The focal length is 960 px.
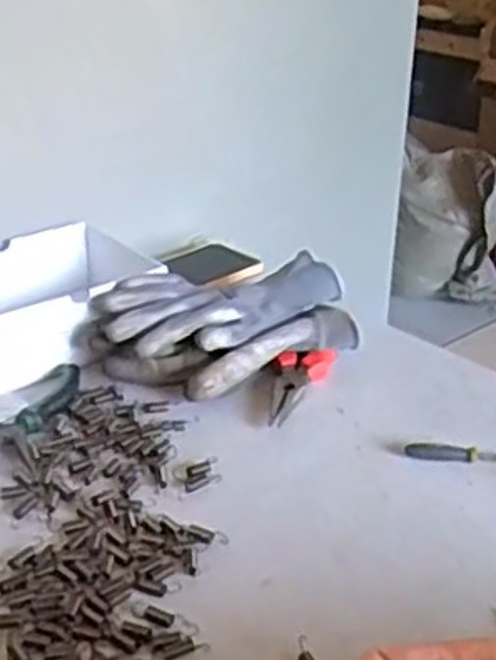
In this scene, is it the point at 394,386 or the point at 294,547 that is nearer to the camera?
the point at 294,547

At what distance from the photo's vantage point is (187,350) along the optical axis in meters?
0.78

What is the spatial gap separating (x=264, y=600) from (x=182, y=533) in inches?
2.93

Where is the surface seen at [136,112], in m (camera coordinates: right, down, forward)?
(-0.119, -0.230, 1.009)

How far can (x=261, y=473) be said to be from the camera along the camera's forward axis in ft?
2.26

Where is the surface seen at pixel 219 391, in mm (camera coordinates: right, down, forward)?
(-22, 48, 753)

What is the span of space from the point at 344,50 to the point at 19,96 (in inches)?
14.80

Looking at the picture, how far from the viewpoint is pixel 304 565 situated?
60.5 centimetres

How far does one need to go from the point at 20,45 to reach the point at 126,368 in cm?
33.3

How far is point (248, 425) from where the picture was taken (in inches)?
28.96

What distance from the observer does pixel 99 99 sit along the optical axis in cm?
97.7

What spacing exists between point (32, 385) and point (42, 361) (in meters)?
0.02

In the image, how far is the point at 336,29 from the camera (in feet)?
3.46

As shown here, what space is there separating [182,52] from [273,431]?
44.9 cm

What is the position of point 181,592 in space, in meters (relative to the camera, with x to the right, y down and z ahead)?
(-0.040, 0.157, 0.576)

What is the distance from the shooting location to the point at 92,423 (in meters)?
0.73

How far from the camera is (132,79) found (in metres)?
0.98

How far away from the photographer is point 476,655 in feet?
1.07

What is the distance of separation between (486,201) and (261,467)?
1118mm
